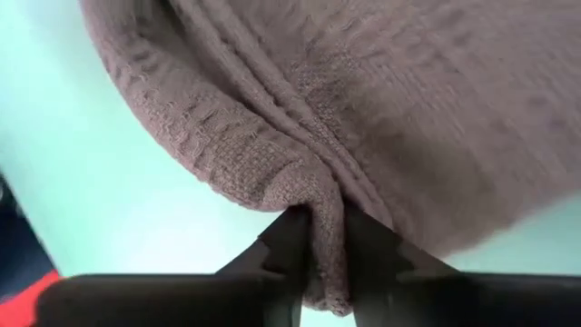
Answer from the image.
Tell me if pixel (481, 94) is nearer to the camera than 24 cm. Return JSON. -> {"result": true}
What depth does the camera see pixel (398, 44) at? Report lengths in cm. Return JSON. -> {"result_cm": 10.8}
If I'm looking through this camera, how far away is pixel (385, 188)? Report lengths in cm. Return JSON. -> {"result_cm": 12.3}
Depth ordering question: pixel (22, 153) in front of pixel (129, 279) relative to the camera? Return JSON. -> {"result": false}
